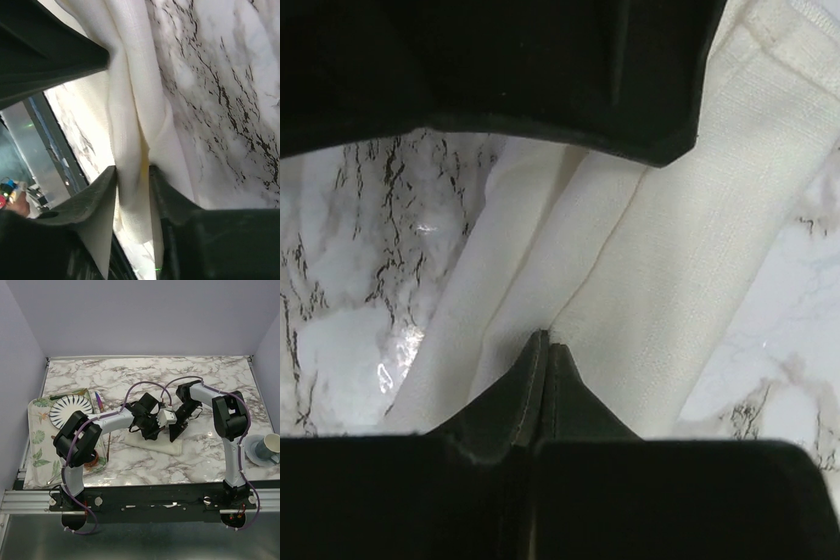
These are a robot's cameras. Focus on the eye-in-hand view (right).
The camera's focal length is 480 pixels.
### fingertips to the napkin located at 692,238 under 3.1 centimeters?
no

